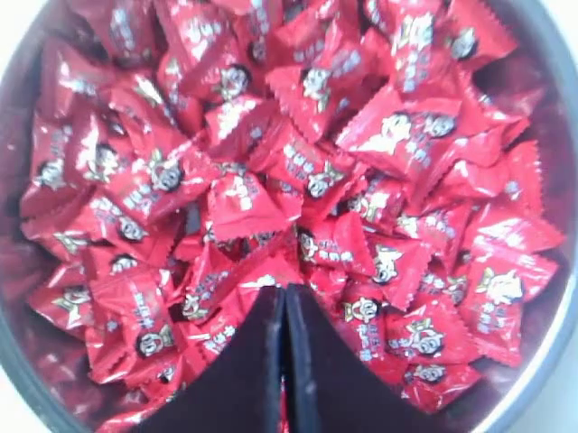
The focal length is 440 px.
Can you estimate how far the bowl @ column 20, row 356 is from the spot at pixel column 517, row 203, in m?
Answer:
0.199 metres
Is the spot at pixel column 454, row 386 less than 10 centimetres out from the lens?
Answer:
No
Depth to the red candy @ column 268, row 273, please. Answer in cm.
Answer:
17.2 centimetres
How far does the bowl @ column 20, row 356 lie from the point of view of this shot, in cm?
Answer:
16.5 centimetres
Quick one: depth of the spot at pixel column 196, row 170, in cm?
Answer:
16.7 centimetres
